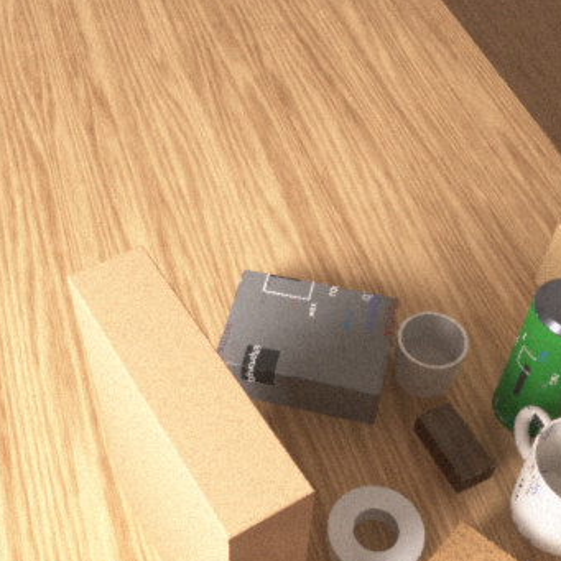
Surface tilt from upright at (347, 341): 90°
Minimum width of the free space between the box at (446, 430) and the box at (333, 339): 1 inch
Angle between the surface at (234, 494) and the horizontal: 0°
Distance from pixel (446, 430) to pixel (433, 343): 3 inches
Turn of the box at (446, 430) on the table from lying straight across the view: 63°
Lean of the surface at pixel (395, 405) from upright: 90°
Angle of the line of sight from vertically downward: 40°
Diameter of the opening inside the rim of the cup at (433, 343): 2 inches
